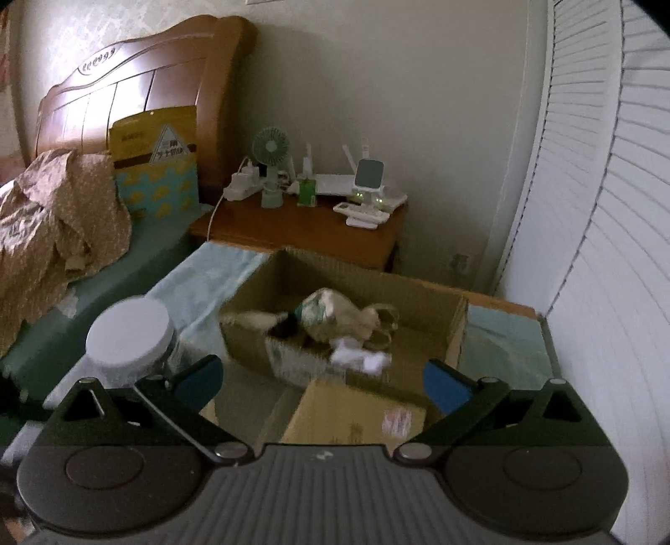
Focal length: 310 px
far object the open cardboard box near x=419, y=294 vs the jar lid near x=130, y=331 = open cardboard box
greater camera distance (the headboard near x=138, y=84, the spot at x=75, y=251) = headboard near x=138, y=84
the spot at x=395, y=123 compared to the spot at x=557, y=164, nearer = spot at x=557, y=164
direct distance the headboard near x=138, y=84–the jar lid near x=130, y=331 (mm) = 1082
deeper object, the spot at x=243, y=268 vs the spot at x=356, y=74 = spot at x=356, y=74
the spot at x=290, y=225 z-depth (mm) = 716
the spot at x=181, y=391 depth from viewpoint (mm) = 92
